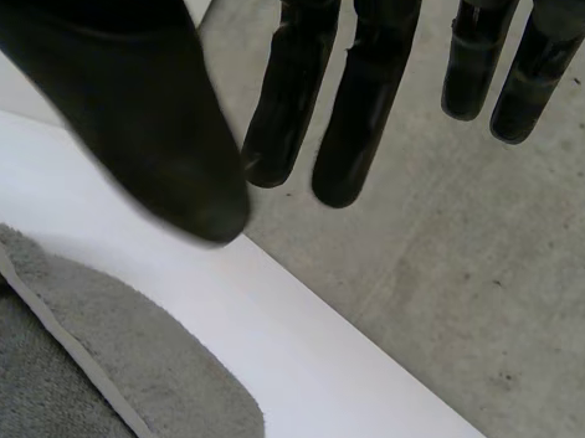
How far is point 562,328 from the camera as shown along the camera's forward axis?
556mm

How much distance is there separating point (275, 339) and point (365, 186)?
0.282 meters

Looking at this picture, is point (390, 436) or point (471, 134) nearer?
point (390, 436)

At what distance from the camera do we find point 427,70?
2.279ft

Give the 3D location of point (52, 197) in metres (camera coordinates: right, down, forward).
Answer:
(-0.282, -0.024, 0.593)

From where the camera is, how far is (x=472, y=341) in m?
0.611

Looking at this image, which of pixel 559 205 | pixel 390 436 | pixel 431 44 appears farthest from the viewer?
pixel 431 44

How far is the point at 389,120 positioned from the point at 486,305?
0.296 meters

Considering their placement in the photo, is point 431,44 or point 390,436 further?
point 431,44

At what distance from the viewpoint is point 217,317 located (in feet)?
1.775

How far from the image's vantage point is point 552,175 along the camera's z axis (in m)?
0.585

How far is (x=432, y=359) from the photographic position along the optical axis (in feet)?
2.089

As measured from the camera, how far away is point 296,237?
783 mm

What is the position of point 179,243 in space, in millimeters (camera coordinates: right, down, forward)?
(-151, 34, 665)

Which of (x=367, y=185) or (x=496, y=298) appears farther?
(x=367, y=185)

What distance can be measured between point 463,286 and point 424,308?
6.2 centimetres

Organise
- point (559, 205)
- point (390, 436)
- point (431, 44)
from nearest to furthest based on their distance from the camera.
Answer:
point (390, 436) → point (559, 205) → point (431, 44)

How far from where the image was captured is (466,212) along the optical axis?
63.8 centimetres

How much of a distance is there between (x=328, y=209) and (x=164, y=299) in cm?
32.0

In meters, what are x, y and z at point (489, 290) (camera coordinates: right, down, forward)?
(0.252, 0.092, 0.608)

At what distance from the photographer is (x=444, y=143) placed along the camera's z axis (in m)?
0.668

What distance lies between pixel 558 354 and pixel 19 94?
33.44 inches

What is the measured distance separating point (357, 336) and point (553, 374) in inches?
9.85
